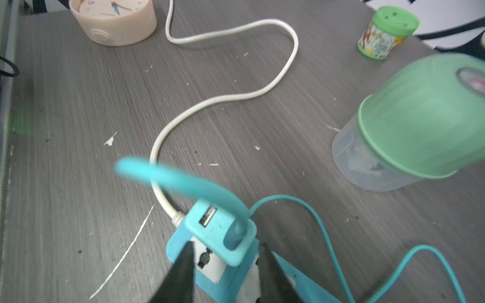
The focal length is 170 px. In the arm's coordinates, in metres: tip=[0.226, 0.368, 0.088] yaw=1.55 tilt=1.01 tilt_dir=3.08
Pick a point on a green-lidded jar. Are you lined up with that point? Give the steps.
Green-lidded jar: pixel (394, 23)
Spot straight below the gripper: (234, 249)
Gap right in the picture ≈ 0.257 m
Gap up in the picture ≈ 0.302 m
Picture right, in the arm's axes = (cos(yaw), sin(yaw)) = (cos(1.55), sin(1.55)) = (0.021, 1.000)
Picture up, in the arm's axes = (-sin(yaw), cos(yaw)) = (-1.000, 0.021)
Move = gap right * picture right + gap up * picture up = 0.257 * (0.021, 1.000) + 0.302 * (-1.000, 0.021) = (-0.297, 0.263) m
Target = tip + move = (0.226, 0.368) + (-0.297, 0.263) = (-0.071, 0.631) m
Length of the move = sqrt((-0.297)^2 + 0.263^2) = 0.397 m
Lined up (within 0.02 m)? 0.397 >= 0.02, so no
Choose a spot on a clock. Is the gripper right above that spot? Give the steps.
Clock: pixel (115, 22)
Spot straight below the gripper: (234, 249)
Gap right in the picture ≈ -0.181 m
Gap up in the picture ≈ 0.284 m
Picture right, in the arm's axes = (cos(yaw), sin(yaw)) = (cos(1.55), sin(1.55)) = (0.021, 1.000)
Picture up, in the arm's axes = (-sin(yaw), cos(yaw)) = (-1.000, 0.021)
Move = gap right * picture right + gap up * picture up = -0.181 * (0.021, 1.000) + 0.284 * (-1.000, 0.021) = (-0.288, -0.175) m
Target = tip + move = (0.226, 0.368) + (-0.288, -0.175) = (-0.062, 0.193) m
Length of the move = sqrt((-0.288)^2 + (-0.175)^2) = 0.337 m
Lined up (within 0.02 m)? 0.337 >= 0.02, so no
